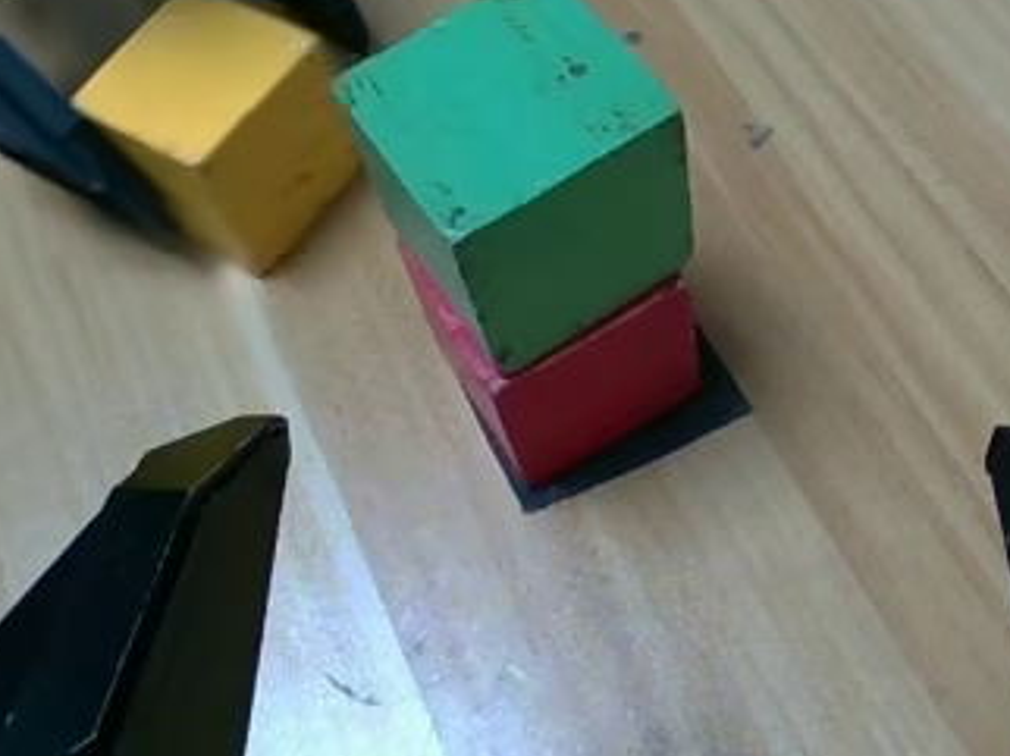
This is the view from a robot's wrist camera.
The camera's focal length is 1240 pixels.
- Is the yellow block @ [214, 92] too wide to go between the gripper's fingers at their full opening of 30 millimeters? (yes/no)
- Yes
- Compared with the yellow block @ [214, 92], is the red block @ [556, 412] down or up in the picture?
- Down
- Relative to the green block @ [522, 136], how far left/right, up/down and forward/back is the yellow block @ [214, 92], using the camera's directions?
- 66 millimeters to the left, then 25 millimeters up, then 72 millimeters forward
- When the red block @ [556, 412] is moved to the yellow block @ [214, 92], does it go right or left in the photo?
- Left
